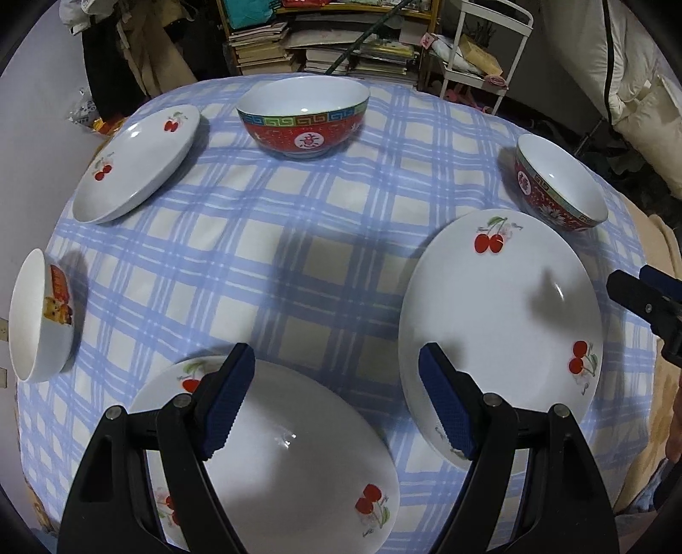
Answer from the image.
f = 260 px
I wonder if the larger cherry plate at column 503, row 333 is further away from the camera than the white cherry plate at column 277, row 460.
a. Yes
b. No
a
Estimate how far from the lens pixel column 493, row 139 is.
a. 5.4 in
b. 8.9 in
b
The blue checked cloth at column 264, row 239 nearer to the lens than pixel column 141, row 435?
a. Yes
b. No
b
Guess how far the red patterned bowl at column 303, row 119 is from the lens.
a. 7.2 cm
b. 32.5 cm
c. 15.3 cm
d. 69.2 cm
c
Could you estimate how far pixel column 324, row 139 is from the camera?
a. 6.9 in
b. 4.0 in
a
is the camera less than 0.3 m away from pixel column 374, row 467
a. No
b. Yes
b
